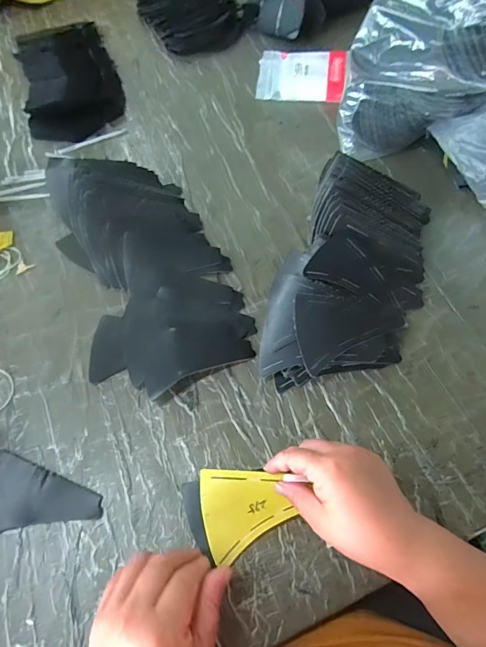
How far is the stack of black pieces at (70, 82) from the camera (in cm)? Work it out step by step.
Opposite edges: (57, 27), (82, 141)
Real span ≈ 20.2 cm
Span in pixels = sqrt((82 - 57)^2 + (141 - 27)^2) = 117 px
Focal length ≈ 390 px
Depth = focal length * real span / span in pixels = 390 * 20.2 / 117 = 67.3 cm
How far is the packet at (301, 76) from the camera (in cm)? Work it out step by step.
Opposite edges: (258, 74), (346, 77)
Real span ≈ 14.7 cm
Span in pixels = sqrt((346 - 258)^2 + (77 - 74)^2) = 88 px
Depth = focal length * real span / span in pixels = 390 * 14.7 / 88 = 65.1 cm
